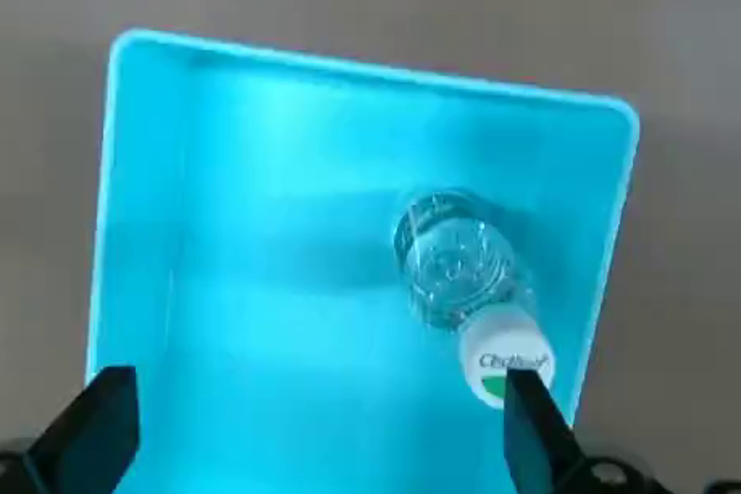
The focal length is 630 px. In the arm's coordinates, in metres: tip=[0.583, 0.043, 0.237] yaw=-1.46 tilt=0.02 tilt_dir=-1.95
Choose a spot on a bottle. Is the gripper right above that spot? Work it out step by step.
Bottle: at (468, 280)
Spot straight below the gripper: (342, 204)
Offset right in the image ≈ 0.060 m
Offset up in the image ≈ -0.018 m
Image right, in the arm's axes = (cos(yaw), sin(yaw)) = (cos(-1.46), sin(-1.46)) = (0.111, -0.994)
Image up, in the arm's axes = (-sin(yaw), cos(yaw)) = (0.994, 0.111)
Move = offset right * image right + offset up * image up = 0.060 * (0.111, -0.994) + (-0.018) * (0.994, 0.111) = (-0.011, -0.062) m
New position = tip + move = (0.583, 0.043) + (-0.011, -0.062) = (0.572, -0.019) m
Distance to move = sqrt((-0.011)^2 + (-0.062)^2) = 0.063 m
Lined up (within 0.02 m)? 0.063 >= 0.02, so no
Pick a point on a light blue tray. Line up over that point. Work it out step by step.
Light blue tray: at (313, 420)
Spot straight below the gripper: (342, 204)
Offset right in the image ≈ -0.021 m
Offset up in the image ≈ -0.147 m
Image right, in the arm's axes = (cos(yaw), sin(yaw)) = (cos(-1.46), sin(-1.46)) = (0.111, -0.994)
Image up, in the arm's axes = (-sin(yaw), cos(yaw)) = (0.994, 0.111)
Move = offset right * image right + offset up * image up = -0.021 * (0.111, -0.994) + (-0.147) * (0.994, 0.111) = (-0.148, 0.005) m
New position = tip + move = (0.583, 0.043) + (-0.148, 0.005) = (0.435, 0.048) m
Distance to move = sqrt((-0.148)^2 + 0.005^2) = 0.148 m
Lined up already (within 0.02 m)? 0.148 >= 0.02, so no
